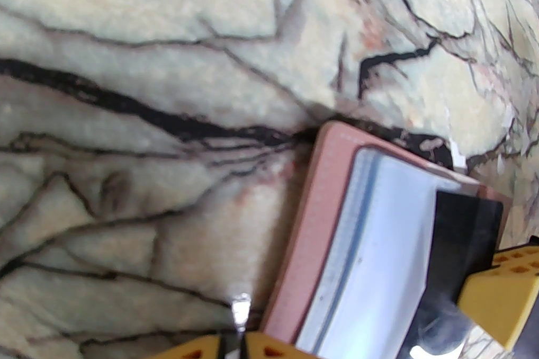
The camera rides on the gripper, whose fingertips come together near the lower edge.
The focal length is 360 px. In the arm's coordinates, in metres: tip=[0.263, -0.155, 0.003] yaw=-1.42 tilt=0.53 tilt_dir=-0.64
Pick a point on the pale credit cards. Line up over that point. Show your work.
Pale credit cards: at (381, 250)
Where the gripper would land: (216, 334)
Gap right in the picture: about 0.051 m
Gap up in the picture: about 0.020 m
Picture right, in the arm's axes = (cos(yaw), sin(yaw)) = (cos(-1.42), sin(-1.42)) = (0.150, -0.989)
Picture up, in the arm's axes = (-sin(yaw), cos(yaw)) = (0.989, 0.150)
Move = gap right * picture right + gap up * picture up = 0.051 * (0.150, -0.989) + 0.020 * (0.989, 0.150) = (0.027, -0.047) m
Target = tip + move = (0.263, -0.155) + (0.027, -0.047) = (0.290, -0.202) m
Distance to move = sqrt(0.027^2 + (-0.047)^2) = 0.054 m
Lined up already (within 0.02 m)? 0.054 >= 0.02, so no
